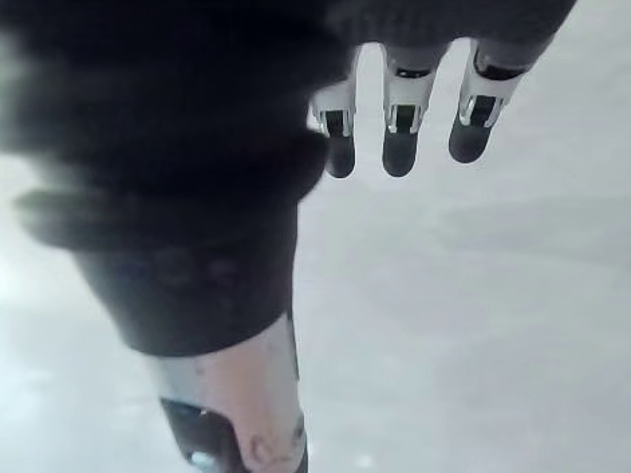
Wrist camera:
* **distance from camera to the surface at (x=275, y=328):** 6.7cm.
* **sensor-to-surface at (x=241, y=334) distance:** 6.0cm.
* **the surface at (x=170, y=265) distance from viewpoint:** 5.0cm.
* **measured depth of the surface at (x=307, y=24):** 4.4cm.
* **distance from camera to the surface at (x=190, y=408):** 6.1cm.
